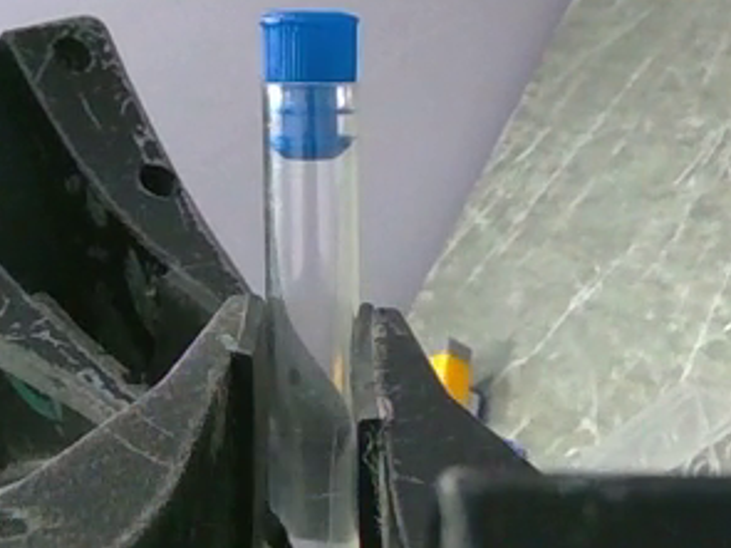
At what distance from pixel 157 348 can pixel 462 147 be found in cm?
59.4

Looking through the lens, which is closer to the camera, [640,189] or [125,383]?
[125,383]

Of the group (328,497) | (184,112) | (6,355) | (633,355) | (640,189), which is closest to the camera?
(328,497)

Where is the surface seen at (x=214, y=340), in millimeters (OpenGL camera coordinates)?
(-18, -8, -128)

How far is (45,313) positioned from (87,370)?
0.047 feet

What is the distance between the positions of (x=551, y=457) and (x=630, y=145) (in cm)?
18.0

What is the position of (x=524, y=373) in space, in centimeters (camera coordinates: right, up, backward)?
(8.9, -5.5, -61.2)

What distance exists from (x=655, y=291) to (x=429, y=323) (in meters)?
0.229

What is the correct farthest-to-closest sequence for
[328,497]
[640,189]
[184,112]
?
1. [184,112]
2. [640,189]
3. [328,497]

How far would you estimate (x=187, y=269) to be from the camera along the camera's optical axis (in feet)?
0.599

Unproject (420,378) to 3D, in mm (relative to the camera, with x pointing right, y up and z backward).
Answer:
(6, -11, -113)

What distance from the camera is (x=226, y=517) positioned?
9.9 centimetres

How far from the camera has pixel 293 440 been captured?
14.0 cm

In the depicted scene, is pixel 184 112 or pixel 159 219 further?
pixel 184 112

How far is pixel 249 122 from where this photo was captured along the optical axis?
0.716 metres

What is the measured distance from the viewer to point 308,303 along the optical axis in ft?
0.459

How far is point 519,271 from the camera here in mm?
657

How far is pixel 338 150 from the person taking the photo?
13.9 cm

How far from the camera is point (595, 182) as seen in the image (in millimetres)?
623

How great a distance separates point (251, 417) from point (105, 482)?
3.3cm

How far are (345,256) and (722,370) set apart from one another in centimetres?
37.2

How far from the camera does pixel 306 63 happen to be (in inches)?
5.39

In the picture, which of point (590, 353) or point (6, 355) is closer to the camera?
point (6, 355)
